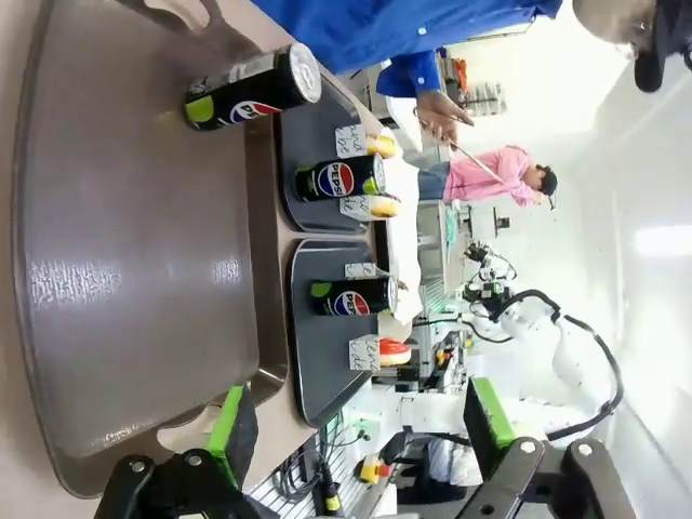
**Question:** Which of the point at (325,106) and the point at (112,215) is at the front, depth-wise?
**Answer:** the point at (112,215)

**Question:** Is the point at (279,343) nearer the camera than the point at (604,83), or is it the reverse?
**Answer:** the point at (279,343)

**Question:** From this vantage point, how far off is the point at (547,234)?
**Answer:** 445.6cm

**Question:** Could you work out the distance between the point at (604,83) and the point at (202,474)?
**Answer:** 520.0cm

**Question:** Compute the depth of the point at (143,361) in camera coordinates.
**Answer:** 26.1cm

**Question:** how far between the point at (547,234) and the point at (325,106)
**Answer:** 457.5cm

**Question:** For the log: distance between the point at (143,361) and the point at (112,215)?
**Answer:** 11.0cm

